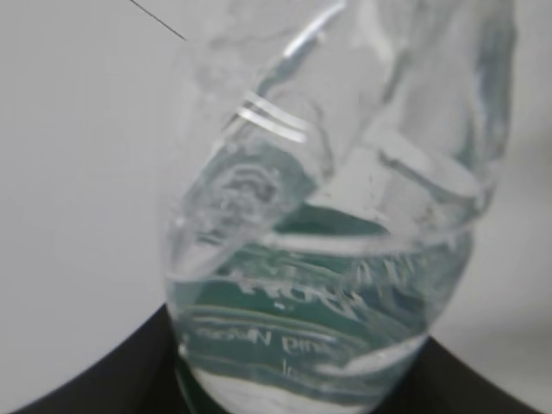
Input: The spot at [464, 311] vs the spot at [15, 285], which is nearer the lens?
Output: The spot at [464, 311].
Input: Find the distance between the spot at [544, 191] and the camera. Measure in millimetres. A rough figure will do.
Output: 198 mm.
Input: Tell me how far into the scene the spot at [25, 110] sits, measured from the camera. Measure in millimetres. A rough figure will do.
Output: 344 mm.
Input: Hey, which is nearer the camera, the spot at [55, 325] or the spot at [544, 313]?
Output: The spot at [544, 313].
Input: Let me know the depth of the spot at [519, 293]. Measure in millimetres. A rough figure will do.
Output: 183 mm.
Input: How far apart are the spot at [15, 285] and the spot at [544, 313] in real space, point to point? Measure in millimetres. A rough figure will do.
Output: 348 mm.
